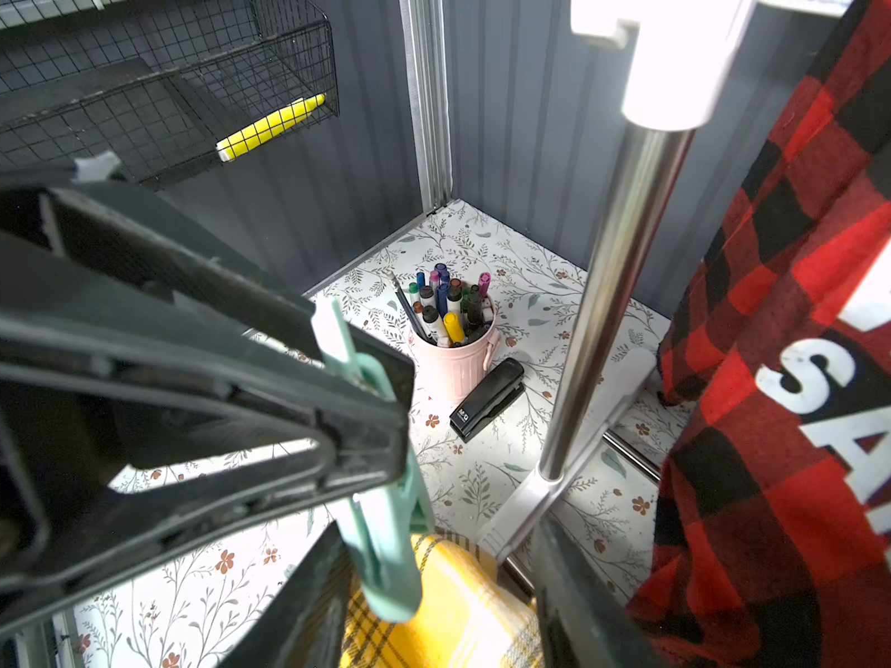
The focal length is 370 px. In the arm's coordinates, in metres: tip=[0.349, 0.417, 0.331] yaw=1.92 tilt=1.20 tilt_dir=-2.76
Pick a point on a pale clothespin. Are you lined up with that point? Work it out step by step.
Pale clothespin: pixel (393, 566)
Going straight down, the gripper lands at: (465, 624)
Offset right in the image ≈ -0.012 m
Offset up in the image ≈ -0.009 m (measured parallel to the ground, though from here the point appears above the landing spot)
Image right, in the arm's axes = (cos(yaw), sin(yaw)) = (cos(1.92), sin(1.92)) = (-0.342, 0.940)
Image up, in the arm's axes = (-sin(yaw), cos(yaw)) = (-0.940, -0.342)
Move = offset right * image right + offset up * image up = -0.012 * (-0.342, 0.940) + (-0.009) * (-0.940, -0.342) = (0.013, -0.008) m
New position = tip + move = (0.349, 0.417) + (0.013, -0.008) = (0.362, 0.409) m
Length of the move = sqrt(0.013^2 + (-0.008)^2) = 0.015 m
Lined up (within 0.02 m)? 0.015 < 0.02, so yes
